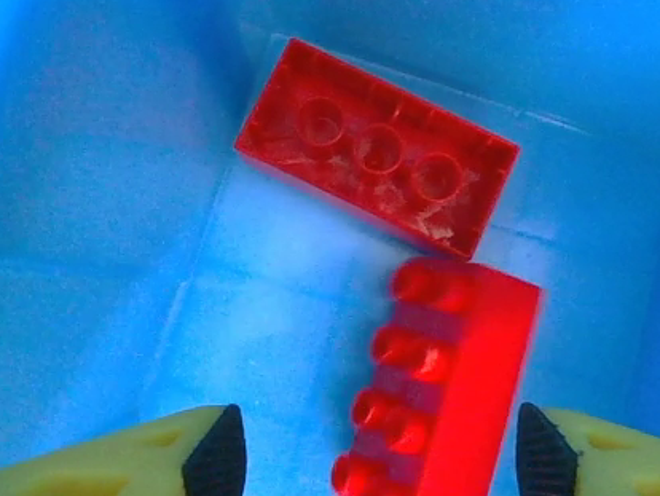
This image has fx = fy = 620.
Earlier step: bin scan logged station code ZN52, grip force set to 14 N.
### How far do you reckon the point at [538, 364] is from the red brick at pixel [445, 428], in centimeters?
The Euclidean distance from the point at [538, 364] to the red brick at pixel [445, 428] measures 4.4 centimeters.

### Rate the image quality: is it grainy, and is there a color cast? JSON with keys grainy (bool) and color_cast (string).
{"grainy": true, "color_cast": "blue"}

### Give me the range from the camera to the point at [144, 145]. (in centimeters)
In this image, the depth of the point at [144, 145] is roughly 11.7 centimeters.

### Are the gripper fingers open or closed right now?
Open, spread apart

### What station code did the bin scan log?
ZN52

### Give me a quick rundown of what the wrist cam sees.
Two red toy bricks sit in a blue bin or on a blue lining. One shows its hollow underside, the other is on its side with its studs facing left. Two yellow gripper fingers with black tips come in from the bottom corners.

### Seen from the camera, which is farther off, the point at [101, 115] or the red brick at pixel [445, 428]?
From the camera's viewpoint, the farther of the point at [101, 115] and the red brick at pixel [445, 428] is the red brick at pixel [445, 428].

